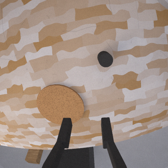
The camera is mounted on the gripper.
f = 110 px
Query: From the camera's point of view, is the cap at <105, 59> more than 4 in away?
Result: Yes
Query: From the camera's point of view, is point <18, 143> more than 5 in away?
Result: Yes
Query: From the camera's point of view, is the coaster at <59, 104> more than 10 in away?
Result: No
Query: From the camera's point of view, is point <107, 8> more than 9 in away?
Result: No
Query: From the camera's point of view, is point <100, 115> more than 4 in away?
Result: Yes
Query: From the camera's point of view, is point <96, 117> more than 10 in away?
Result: No
